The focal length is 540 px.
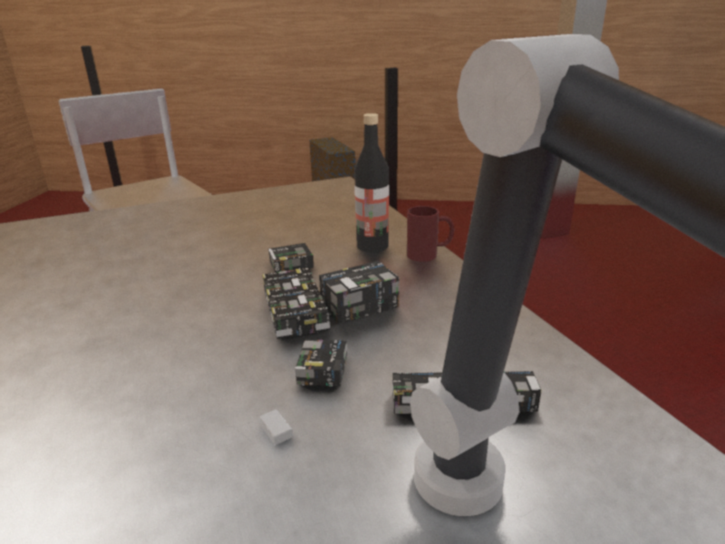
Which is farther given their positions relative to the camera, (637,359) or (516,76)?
(637,359)

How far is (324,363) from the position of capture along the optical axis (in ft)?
2.66

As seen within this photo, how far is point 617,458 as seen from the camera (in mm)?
671

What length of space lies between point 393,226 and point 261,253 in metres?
0.35

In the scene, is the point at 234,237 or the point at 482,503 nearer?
the point at 482,503

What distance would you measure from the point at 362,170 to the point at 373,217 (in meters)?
0.11

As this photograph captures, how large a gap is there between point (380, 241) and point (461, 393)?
0.71 meters

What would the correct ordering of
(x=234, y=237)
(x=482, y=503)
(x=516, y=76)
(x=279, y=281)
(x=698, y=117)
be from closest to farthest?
(x=698, y=117), (x=516, y=76), (x=482, y=503), (x=279, y=281), (x=234, y=237)

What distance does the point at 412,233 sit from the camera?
116.9 cm

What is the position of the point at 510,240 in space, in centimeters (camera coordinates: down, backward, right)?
(-2.6, -44.3, 12.2)

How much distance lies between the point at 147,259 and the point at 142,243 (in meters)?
0.11

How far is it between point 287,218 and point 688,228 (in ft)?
3.98

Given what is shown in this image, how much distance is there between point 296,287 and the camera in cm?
101.2

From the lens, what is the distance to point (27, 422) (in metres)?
0.75

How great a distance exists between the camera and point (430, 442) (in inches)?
23.22

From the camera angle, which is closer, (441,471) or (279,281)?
(441,471)

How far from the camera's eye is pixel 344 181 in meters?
1.73

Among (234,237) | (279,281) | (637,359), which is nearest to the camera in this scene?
(279,281)

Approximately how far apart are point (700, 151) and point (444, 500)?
44.3 cm

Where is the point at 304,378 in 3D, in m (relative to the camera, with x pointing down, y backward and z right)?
(0.159, -0.807, -0.086)

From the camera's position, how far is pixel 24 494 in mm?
640

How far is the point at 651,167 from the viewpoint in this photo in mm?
313

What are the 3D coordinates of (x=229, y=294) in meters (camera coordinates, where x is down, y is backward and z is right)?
(0.044, -1.074, -0.264)
